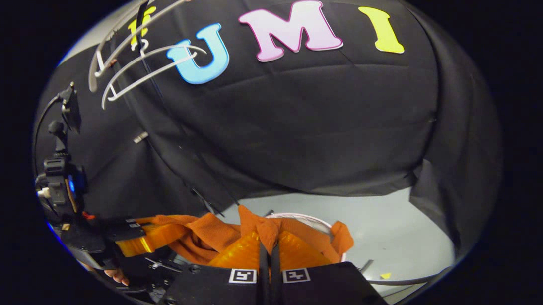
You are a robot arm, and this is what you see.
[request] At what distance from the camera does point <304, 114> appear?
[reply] Close to 63.2 cm.
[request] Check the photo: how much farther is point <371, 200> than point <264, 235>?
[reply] That's about 73.4 cm.
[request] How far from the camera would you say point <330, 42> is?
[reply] That's 40.2 cm.
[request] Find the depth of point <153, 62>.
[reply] About 51.5 cm from the camera.
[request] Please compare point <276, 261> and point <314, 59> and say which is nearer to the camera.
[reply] The closer one is point <276, 261>.
